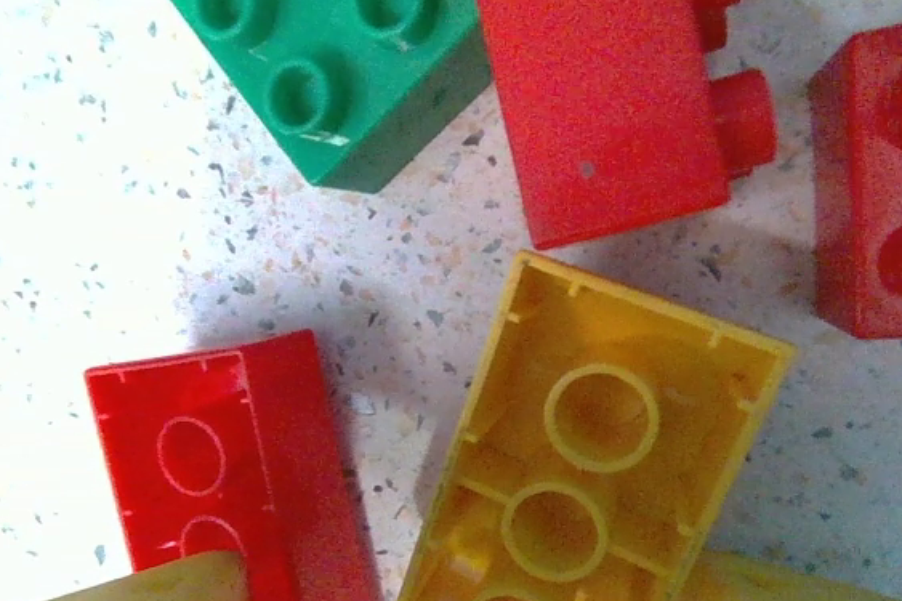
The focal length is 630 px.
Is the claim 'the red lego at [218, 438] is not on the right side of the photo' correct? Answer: yes
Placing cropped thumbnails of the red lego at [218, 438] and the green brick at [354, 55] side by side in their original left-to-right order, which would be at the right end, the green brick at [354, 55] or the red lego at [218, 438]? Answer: the green brick
